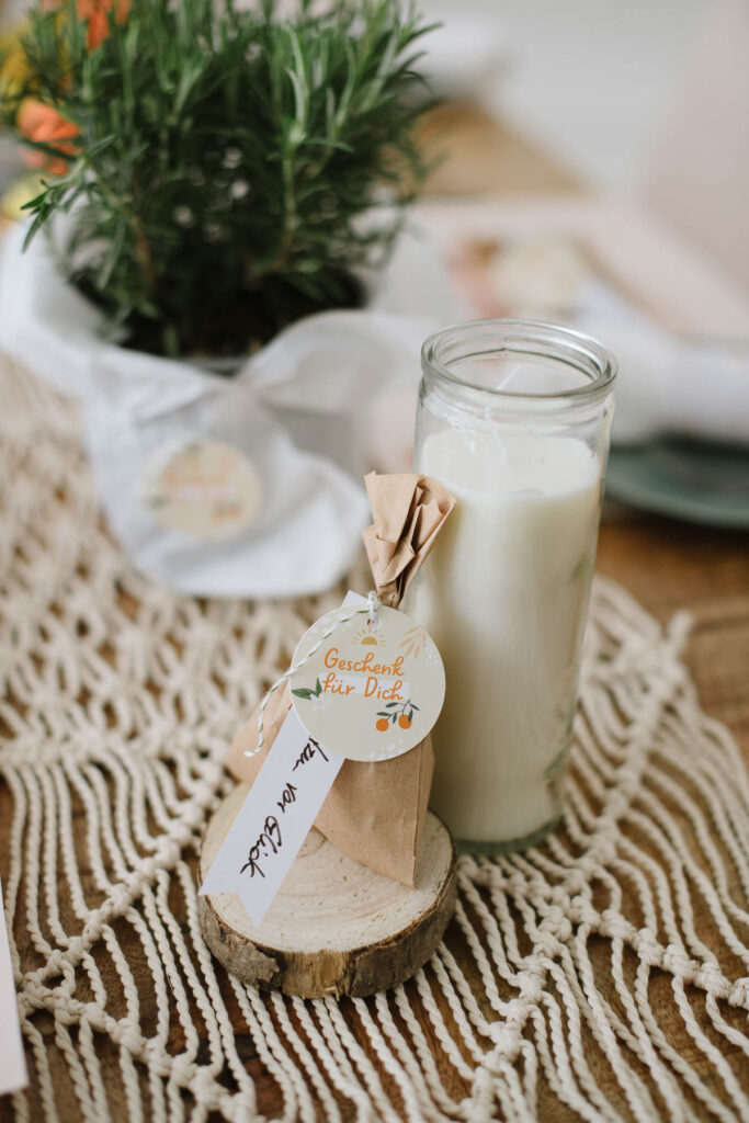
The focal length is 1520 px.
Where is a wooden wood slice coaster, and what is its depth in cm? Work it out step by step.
Location: (330, 917)
Endpoints: (200, 923), (452, 912)
Size in the image = sqrt((452 - 200)^2 + (923 - 912)^2) = 252 px
Physical size ≈ 7.9 cm
Depth = focal length * physical size / size in the image = 1520 * 7.9 / 252 = 47.7 cm
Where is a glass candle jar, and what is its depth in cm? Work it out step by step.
Location: (510, 563)
Endpoints: (497, 850), (519, 320)
Size in the image = sqrt((519 - 497)^2 + (850 - 320)^2) = 530 px
Physical size ≈ 17.1 cm
Depth = focal length * physical size / size in the image = 1520 * 17.1 / 530 = 49.0 cm
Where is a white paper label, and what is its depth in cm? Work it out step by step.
Location: (274, 819)
Endpoints: (242, 902), (313, 738)
Size in the image = sqrt((313 - 242)^2 + (902 - 738)^2) = 179 px
Physical size ≈ 5.5 cm
Depth = focal length * physical size / size in the image = 1520 * 5.5 / 179 = 46.7 cm
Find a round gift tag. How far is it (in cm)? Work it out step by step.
Location: (367, 683)
Endpoints: (303, 636), (429, 730)
Size in the image = sqrt((429 - 303)^2 + (730 - 636)^2) = 157 px
Physical size ≈ 4.8 cm
Depth = focal length * physical size / size in the image = 1520 * 4.8 / 157 = 46.5 cm
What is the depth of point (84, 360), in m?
0.627
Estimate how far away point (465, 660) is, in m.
0.497
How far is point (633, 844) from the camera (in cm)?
54.6
